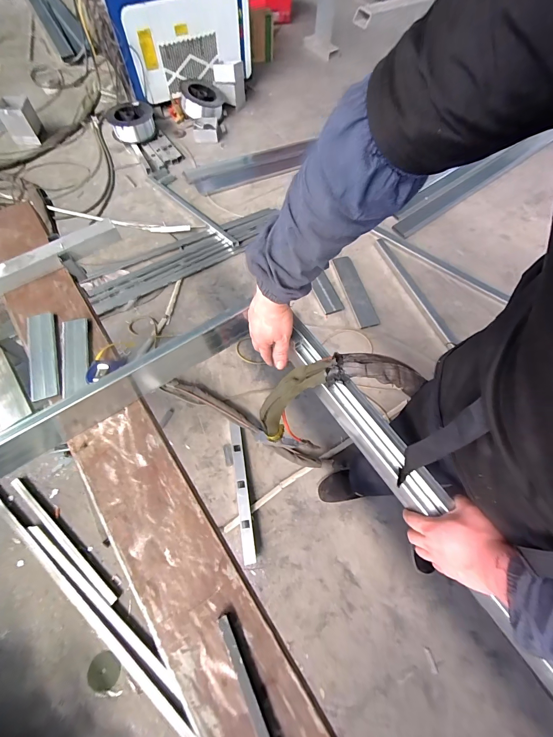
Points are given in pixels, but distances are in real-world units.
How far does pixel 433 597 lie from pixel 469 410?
41.87 inches

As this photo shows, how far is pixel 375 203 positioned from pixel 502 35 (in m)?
0.159

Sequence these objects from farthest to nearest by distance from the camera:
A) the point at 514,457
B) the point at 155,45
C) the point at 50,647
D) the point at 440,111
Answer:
1. the point at 155,45
2. the point at 50,647
3. the point at 514,457
4. the point at 440,111

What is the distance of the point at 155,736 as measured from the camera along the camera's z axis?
942 millimetres

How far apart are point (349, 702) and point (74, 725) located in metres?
0.788

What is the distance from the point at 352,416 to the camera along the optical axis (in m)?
0.532

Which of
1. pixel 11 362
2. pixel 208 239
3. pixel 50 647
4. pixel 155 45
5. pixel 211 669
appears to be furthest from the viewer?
pixel 155 45

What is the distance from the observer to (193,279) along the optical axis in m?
1.512

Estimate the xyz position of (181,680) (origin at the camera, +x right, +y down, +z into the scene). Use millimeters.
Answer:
(-135, 445, 439)

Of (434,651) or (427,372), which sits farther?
(427,372)

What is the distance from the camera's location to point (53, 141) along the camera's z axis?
1996 millimetres

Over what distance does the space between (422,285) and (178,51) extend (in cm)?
214.6

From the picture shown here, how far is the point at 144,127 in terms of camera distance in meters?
1.875

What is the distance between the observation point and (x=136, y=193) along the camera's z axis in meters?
1.789

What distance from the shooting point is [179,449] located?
4.017ft

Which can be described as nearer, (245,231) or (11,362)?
(11,362)

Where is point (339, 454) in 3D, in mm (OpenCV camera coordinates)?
(248, 339, 1208)

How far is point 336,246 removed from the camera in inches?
15.72

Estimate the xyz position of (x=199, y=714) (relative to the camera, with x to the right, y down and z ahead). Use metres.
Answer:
(-0.108, 0.483, 0.430)

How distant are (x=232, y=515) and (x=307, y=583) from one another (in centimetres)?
34.0

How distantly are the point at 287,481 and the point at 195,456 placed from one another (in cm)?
37.0

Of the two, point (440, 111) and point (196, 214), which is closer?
point (440, 111)

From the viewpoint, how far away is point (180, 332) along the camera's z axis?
144.7cm
